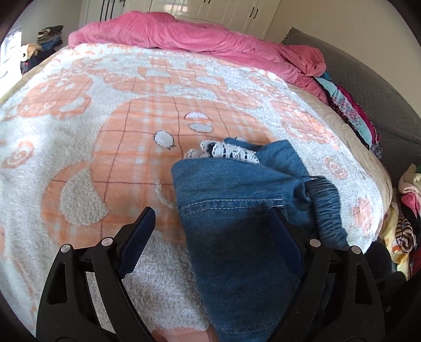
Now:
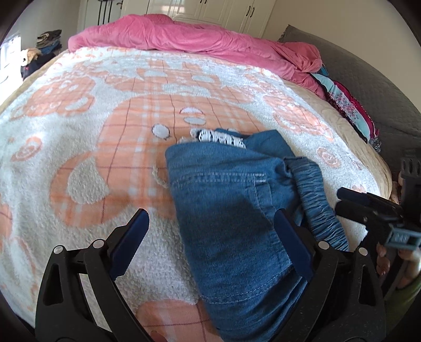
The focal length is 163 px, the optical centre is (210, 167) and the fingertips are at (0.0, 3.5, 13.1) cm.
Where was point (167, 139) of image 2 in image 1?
[171, 149]
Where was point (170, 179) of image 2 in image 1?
[179, 202]
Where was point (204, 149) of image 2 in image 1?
[219, 168]
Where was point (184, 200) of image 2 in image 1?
[197, 231]
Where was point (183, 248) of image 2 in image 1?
[192, 276]
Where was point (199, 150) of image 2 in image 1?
[212, 168]
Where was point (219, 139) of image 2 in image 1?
[232, 153]
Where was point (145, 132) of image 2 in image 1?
[146, 139]
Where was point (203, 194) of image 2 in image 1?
[220, 225]
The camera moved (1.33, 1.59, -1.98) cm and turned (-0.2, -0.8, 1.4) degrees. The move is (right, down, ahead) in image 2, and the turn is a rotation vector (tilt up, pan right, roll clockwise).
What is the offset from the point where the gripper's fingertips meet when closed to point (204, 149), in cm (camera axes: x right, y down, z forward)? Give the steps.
Match in image 1: (219, 168)
Lens distortion: small
Corrected for the turn = (219, 168) rotated by (0.2, 0.8, -1.4) degrees = (221, 167)
Parallax in y = 167 - 149 = 18 px
Pixels from centre = 167 - 167 = 0 px
Depth = (focal length × move down - pixels from centre × move ahead) / parallax = (163 × 1.59 - 0 × (-1.98)) / 18 = (259.17 - 0) / 18 = 259.17 / 18 = 14.4 cm
Right of the camera = (x - centre x) × depth / focal length = (204 - 210) × 14.4 / 163 = -0.5 cm
Down from the camera = (y - centre y) × depth / focal length = (149 - 167) × 14.4 / 163 = -1.6 cm
From the fingertips = (right, down, depth) - fingertips = (-0.5, -1.6, 14.4) - (0.0, 3.5, 13.1) = (-0.5, -5.1, 1.3) cm
Would closing now pinch that exact spot? no
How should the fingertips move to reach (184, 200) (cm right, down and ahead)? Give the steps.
Match in image 1: (197, 231)
Lens distortion: small
Corrected for the turn = (197, 231) rotated by (0.2, 0.8, -1.4) degrees = (201, 231)
Parallax in y = 231 - 200 = 31 px
Pixels from centre = 231 - 167 = 64 px
Depth = (focal length × move down - pixels from centre × move ahead) / parallax = (163 × 1.59 - 64 × (-1.98)) / 31 = (259.17 - (-126.72)) / 31 = 385.89 / 31 = 12.4 cm
Right of the camera = (x - centre x) × depth / focal length = (184 - 210) × 12.4 / 163 = -2.0 cm
Down from the camera = (y - centre y) × depth / focal length = (200 - 167) × 12.4 / 163 = 2.5 cm
From the fingertips = (right, down, depth) - fingertips = (-2.0, 2.5, 12.4) - (0.0, 3.5, 13.1) = (-2.0, -1.0, -0.7) cm
Would closing now pinch that exact spot? maybe
